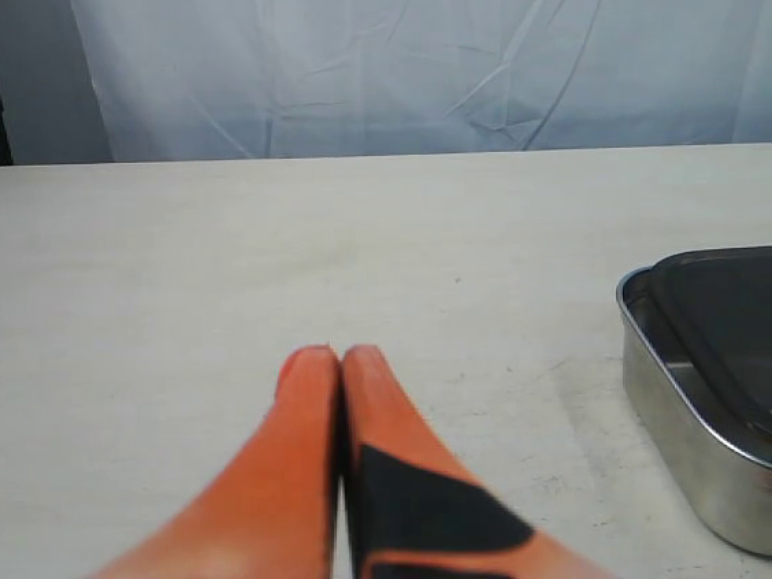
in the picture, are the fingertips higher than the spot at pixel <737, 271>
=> No.
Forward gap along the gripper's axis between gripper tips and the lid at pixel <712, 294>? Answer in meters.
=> Estimated 0.217 m.
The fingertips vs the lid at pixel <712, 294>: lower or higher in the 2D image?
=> The fingertips are lower in the 2D image.
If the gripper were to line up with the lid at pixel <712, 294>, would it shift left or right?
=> It's right for the lid at pixel <712, 294>.
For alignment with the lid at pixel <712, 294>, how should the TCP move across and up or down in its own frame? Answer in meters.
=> It's 0.196 m to the right and 0.089 m down.
